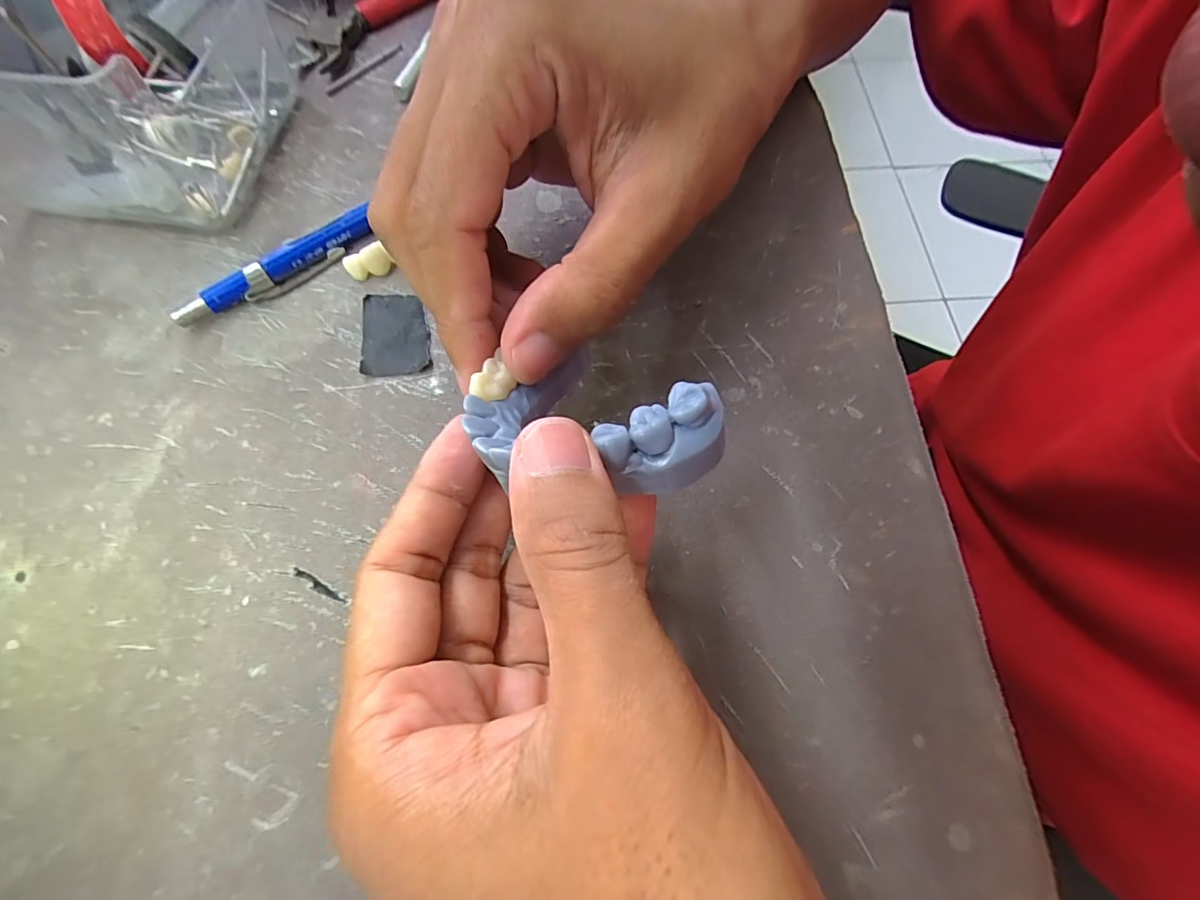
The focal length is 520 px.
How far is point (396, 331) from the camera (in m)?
0.182
